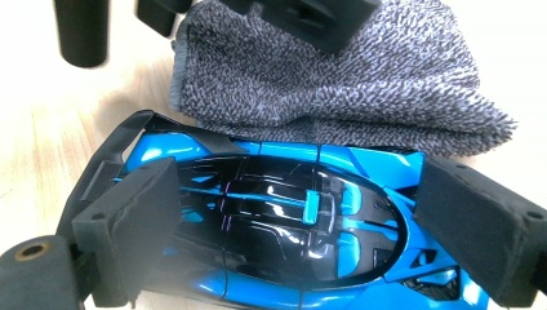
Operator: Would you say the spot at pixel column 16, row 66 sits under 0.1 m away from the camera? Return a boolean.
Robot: false
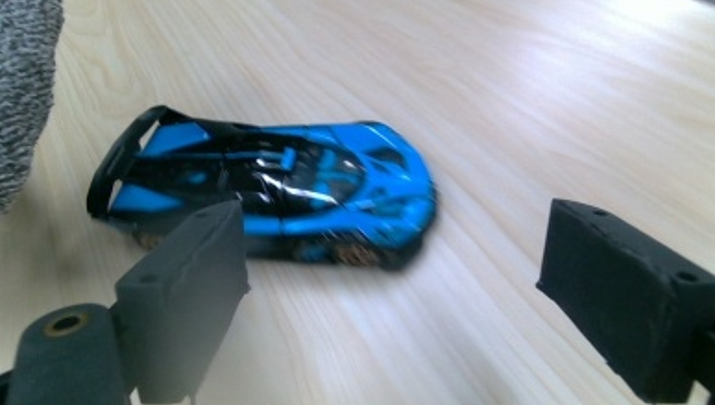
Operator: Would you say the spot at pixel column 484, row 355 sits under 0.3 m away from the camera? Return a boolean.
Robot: true
